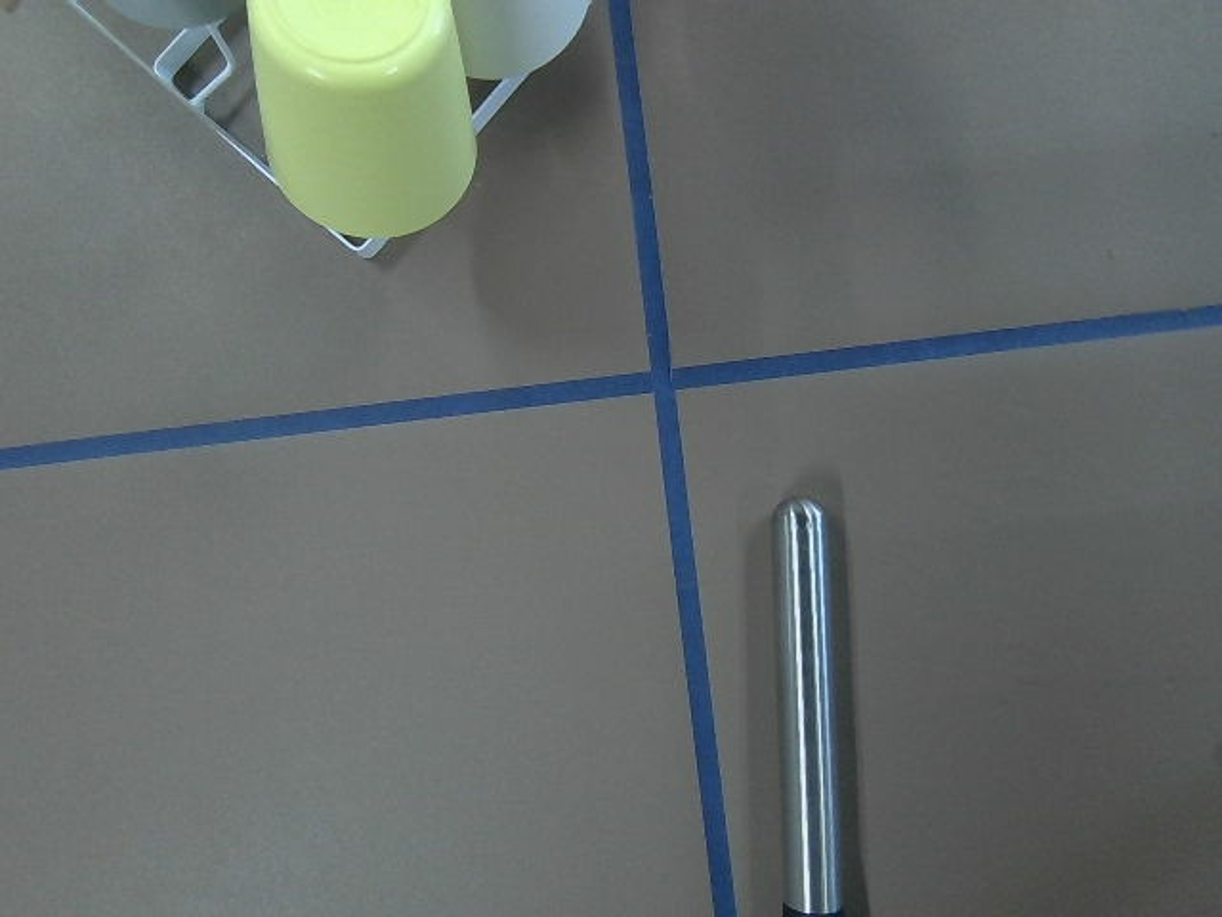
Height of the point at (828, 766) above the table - 1.7cm.
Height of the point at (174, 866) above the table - 0.0cm.
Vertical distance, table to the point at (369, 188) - 11.3cm.
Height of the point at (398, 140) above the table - 13.0cm.
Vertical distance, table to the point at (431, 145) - 11.9cm.
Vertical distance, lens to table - 40.3cm.
